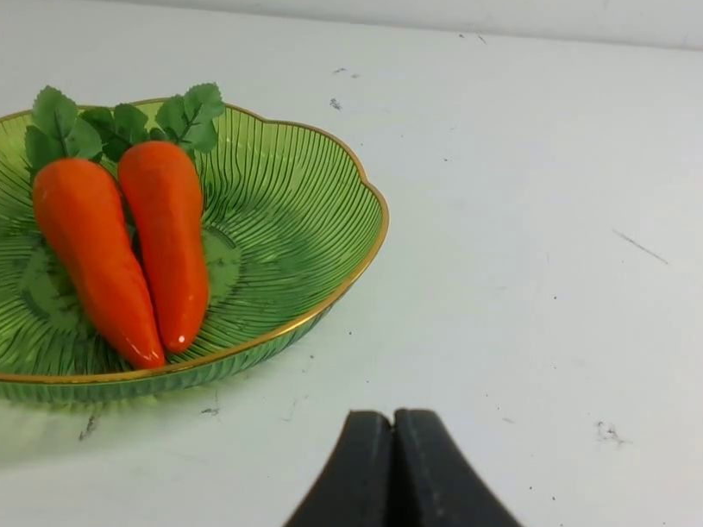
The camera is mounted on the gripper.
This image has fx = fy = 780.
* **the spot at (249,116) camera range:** 18.5in
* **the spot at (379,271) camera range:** 16.1in
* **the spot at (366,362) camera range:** 13.8in
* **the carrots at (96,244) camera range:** 14.1in
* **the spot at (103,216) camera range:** 14.6in
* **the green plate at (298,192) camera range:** 17.4in
